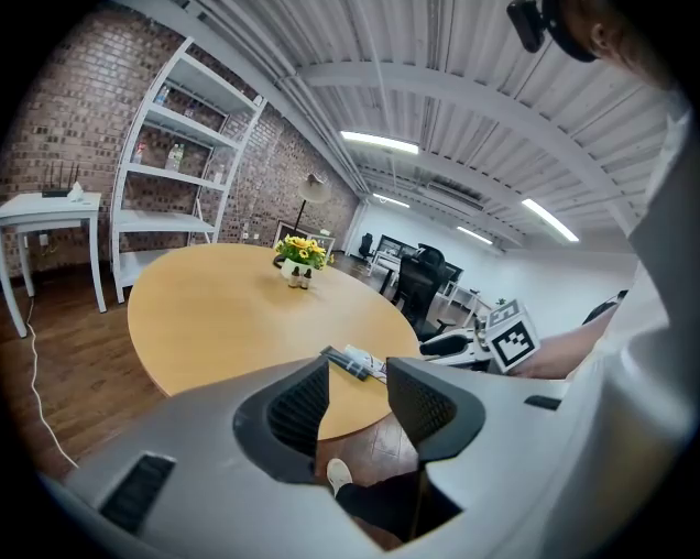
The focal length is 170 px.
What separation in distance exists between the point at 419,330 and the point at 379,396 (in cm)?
115.9

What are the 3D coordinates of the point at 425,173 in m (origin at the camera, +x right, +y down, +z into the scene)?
(1.791, -2.532, 3.335)

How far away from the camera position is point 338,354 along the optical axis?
1.185ft

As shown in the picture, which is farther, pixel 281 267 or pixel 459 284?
pixel 459 284

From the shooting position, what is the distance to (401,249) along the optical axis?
5144 mm

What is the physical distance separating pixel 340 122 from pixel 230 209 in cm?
263.9

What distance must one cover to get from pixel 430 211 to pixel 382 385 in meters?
5.618

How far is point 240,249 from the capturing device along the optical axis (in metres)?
0.755

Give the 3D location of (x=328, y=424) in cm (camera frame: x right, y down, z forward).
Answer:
(-3.5, 23.0, 21.6)

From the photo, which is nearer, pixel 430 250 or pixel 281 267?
pixel 281 267

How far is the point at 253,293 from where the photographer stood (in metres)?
0.472

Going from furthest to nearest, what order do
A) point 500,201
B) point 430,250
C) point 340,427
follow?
point 500,201
point 430,250
point 340,427

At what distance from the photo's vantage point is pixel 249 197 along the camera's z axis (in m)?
2.170

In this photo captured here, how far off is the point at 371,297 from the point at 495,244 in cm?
588.0

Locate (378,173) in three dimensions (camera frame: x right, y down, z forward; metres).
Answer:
(0.783, -2.999, 4.161)

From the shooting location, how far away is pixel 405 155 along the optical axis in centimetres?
261.9

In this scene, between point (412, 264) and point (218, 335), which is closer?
point (218, 335)

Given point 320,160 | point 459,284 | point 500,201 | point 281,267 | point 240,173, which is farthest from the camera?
point 459,284

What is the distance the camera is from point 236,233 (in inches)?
88.64

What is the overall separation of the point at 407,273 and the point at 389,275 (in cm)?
137.2

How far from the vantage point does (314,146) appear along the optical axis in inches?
109.90

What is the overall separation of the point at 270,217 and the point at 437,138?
10.522 feet

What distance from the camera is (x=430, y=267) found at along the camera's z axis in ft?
3.845
